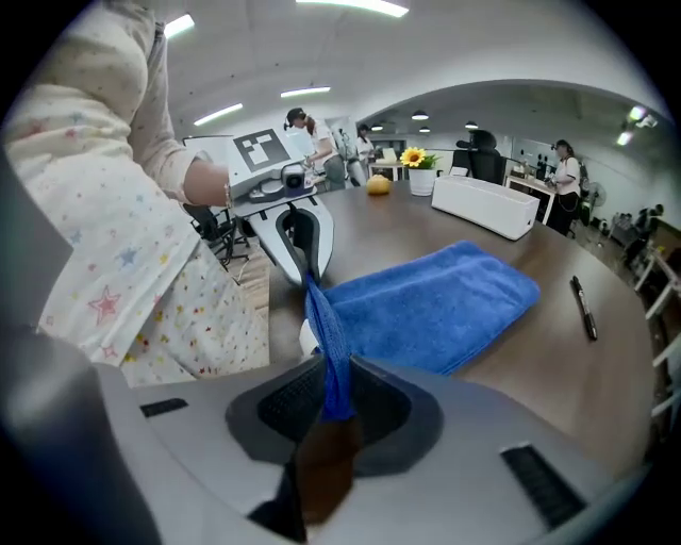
Compare the depth of the point at (374, 195) and the point at (212, 278); which is closer to the camera?
The point at (212, 278)
depth from camera for the point at (441, 227)
Use millimeters.
Roughly 319 millimeters
The point at (429, 211): less than 300 millimeters from camera? Yes or no?
No
